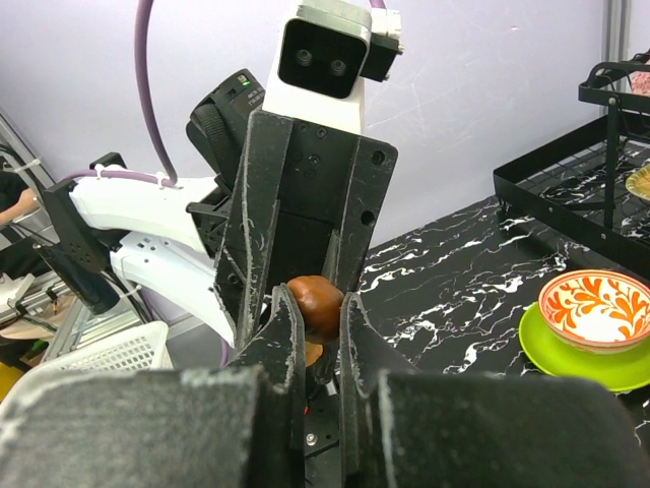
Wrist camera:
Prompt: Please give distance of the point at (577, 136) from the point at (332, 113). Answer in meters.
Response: approximately 0.720 meters

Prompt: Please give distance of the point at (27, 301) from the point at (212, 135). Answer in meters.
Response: approximately 1.142 meters

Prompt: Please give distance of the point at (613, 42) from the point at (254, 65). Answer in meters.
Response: approximately 0.655 meters

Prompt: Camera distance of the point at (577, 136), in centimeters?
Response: approximately 74.5 centimeters

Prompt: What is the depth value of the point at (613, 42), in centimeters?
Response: approximately 72.4 centimeters

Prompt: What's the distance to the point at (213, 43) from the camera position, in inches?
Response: approximately 24.0 inches

